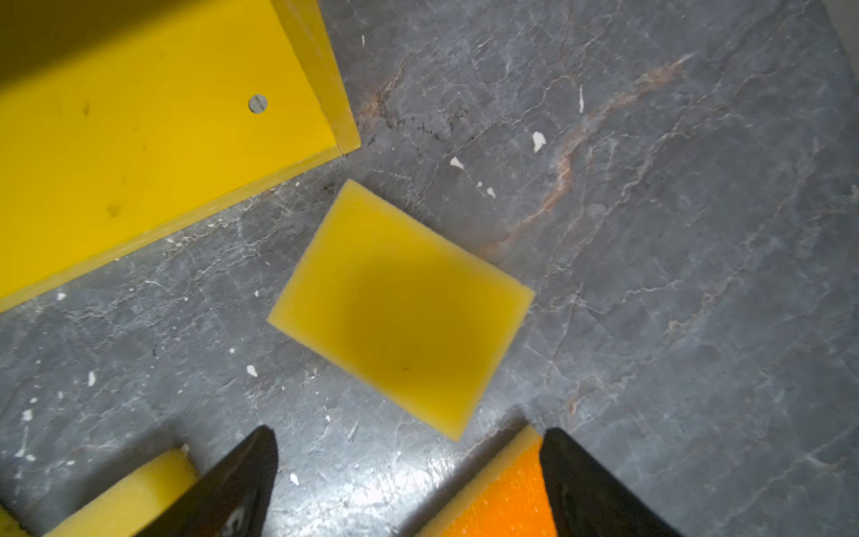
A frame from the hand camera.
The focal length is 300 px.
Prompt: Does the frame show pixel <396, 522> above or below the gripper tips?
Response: In the frame, pixel <396, 522> is below the gripper tips.

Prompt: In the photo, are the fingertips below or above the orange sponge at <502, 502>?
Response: The fingertips appear above the orange sponge at <502, 502> in the photo.

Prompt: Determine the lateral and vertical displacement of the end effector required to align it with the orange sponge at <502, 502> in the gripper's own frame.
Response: That's 4.0 centimeters to the right and 6.4 centimeters down.

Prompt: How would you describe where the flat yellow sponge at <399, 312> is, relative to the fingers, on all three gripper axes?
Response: You'd move 0.8 centimeters to the left, 1.0 centimeters up and 5.3 centimeters forward.

